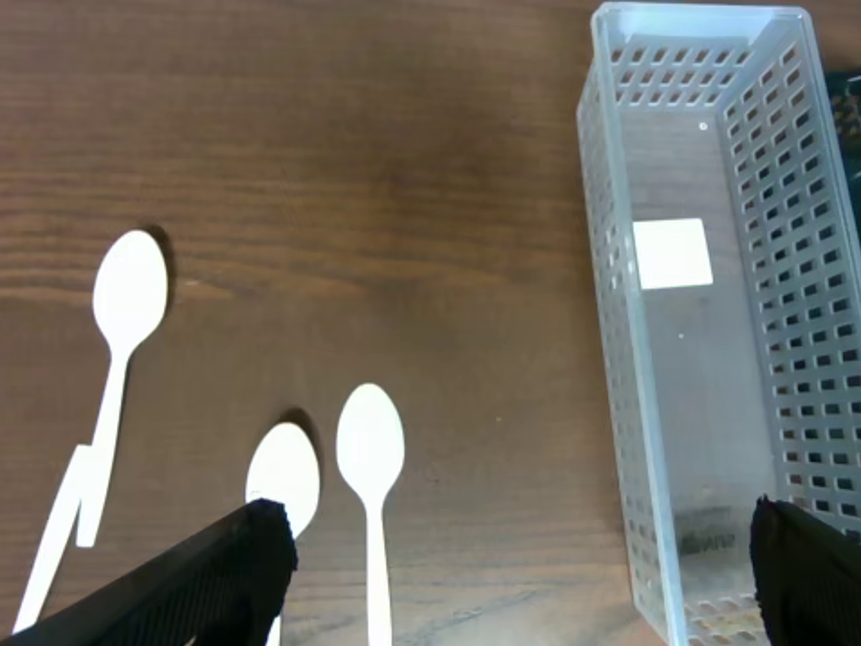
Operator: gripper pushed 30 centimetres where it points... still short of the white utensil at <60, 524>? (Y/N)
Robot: N
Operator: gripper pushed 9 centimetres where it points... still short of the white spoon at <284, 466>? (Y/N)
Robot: Y
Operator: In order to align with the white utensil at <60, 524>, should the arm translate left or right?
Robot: left
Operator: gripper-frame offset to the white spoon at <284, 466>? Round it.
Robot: left 12 centimetres, down 14 centimetres, forward 18 centimetres
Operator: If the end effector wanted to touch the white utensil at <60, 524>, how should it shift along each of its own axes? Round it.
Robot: left 24 centimetres, down 15 centimetres, forward 16 centimetres
